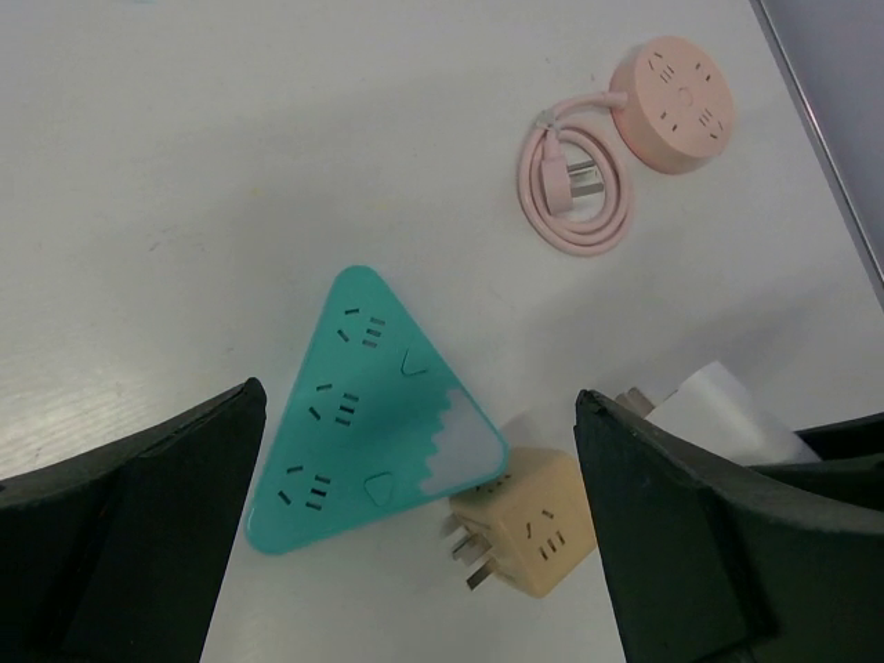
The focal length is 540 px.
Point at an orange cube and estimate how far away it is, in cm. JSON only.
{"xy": [542, 532], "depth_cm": 27.4}
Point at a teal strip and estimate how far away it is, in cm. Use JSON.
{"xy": [362, 415], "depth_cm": 27.0}
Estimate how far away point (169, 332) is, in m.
0.28
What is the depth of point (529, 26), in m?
0.40
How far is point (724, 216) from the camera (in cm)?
44.7
